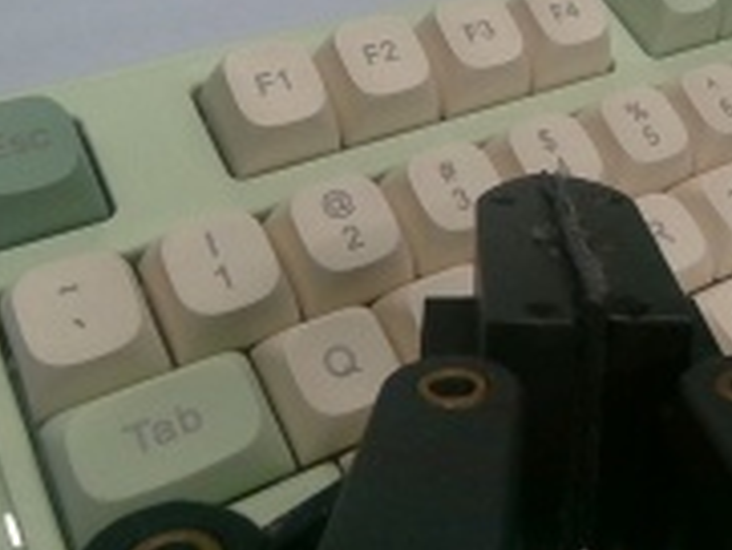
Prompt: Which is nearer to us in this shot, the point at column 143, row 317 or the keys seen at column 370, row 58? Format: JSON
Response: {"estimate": "point at column 143, row 317"}

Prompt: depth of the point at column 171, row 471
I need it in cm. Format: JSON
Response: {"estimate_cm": 10.8}

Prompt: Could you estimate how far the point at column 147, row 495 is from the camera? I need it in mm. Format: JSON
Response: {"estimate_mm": 107}

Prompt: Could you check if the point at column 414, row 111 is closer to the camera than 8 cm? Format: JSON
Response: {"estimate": false}

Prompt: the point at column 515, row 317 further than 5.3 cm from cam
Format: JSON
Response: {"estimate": true}

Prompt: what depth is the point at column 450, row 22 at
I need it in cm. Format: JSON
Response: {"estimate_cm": 14.9}

